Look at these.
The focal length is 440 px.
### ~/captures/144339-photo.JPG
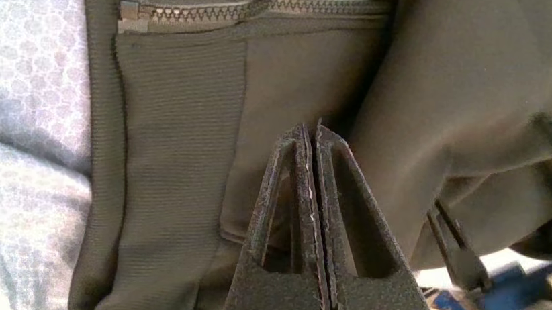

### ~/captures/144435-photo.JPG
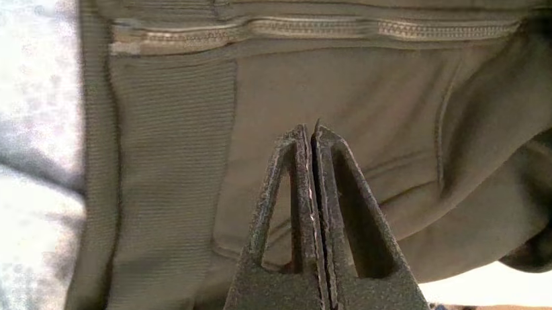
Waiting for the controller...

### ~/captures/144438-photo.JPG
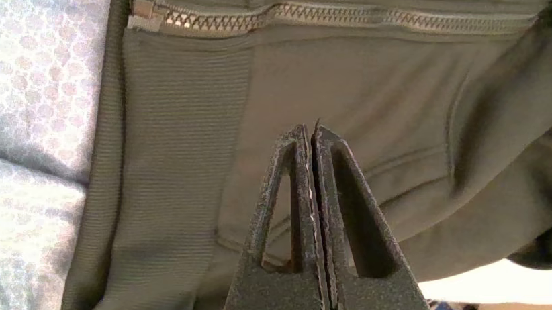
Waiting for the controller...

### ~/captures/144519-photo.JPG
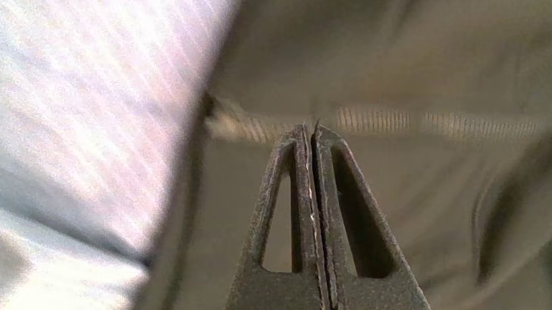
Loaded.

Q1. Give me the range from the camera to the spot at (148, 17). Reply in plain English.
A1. I'd say 18.7cm.

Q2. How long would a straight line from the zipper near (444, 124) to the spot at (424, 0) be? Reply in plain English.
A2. Best guess: 7.9cm.

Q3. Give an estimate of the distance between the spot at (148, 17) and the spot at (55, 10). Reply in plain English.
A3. It's about 3.7cm.

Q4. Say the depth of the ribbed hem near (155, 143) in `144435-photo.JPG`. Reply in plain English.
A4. It's 21.2cm away.

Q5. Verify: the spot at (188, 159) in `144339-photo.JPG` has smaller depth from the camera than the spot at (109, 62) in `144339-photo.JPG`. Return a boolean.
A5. false

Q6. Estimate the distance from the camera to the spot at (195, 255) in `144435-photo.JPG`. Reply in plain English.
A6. It's 25.2cm away.

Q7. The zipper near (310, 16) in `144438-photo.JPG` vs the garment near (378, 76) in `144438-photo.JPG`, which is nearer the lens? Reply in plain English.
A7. The zipper, by the look of it.

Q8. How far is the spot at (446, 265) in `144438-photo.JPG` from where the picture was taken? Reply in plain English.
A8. 33.5cm or so.

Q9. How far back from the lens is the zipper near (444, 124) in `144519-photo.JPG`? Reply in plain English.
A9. Its depth is about 26.4cm.

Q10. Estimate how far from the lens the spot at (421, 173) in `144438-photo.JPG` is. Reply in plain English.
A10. The depth is 29.2cm.

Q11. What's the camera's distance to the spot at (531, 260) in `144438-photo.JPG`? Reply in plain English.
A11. Around 36.7cm.

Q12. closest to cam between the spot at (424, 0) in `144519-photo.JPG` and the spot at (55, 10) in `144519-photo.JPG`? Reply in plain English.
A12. It looks like the spot at (55, 10) in `144519-photo.JPG` is nearer.

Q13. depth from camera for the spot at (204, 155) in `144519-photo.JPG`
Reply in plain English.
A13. About 21.0cm from the camera.

